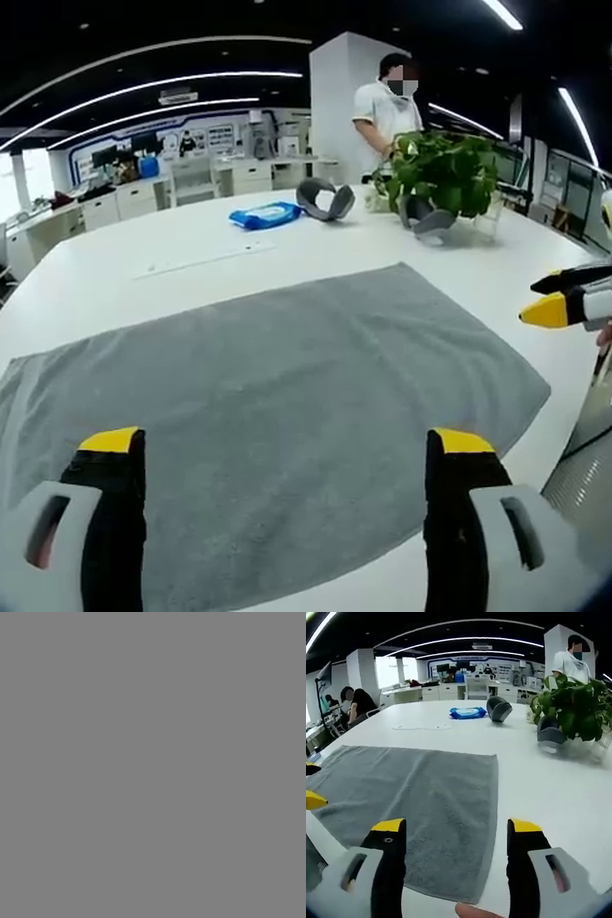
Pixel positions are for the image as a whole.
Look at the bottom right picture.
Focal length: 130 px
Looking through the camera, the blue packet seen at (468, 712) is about 62.2cm away.
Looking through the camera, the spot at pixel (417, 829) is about 19.9cm away.
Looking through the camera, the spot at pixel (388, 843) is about 6.5cm away.
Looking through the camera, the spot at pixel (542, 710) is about 43.6cm away.
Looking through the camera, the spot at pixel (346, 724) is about 166.8cm away.
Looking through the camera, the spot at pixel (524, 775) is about 29.7cm away.
